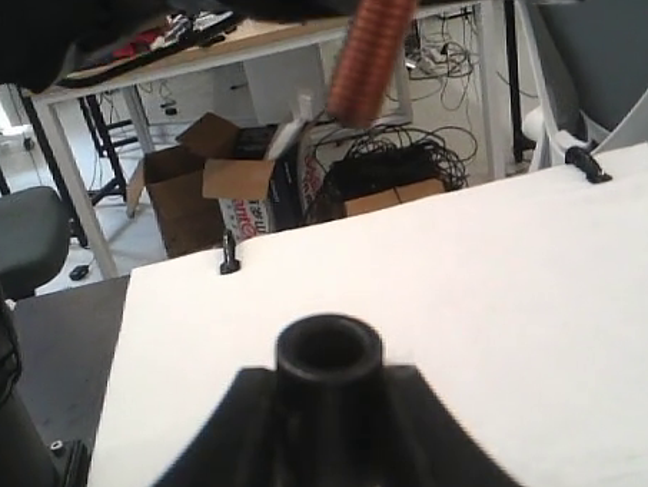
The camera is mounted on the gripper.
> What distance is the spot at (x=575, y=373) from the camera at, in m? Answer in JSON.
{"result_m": 0.510}
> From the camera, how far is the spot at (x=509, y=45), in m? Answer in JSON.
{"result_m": 2.383}
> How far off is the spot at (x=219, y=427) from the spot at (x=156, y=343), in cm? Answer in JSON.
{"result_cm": 57.8}
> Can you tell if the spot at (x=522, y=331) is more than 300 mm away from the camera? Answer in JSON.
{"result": true}
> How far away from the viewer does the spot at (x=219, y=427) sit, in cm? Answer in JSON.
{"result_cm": 9.5}
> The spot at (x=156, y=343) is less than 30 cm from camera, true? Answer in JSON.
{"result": false}
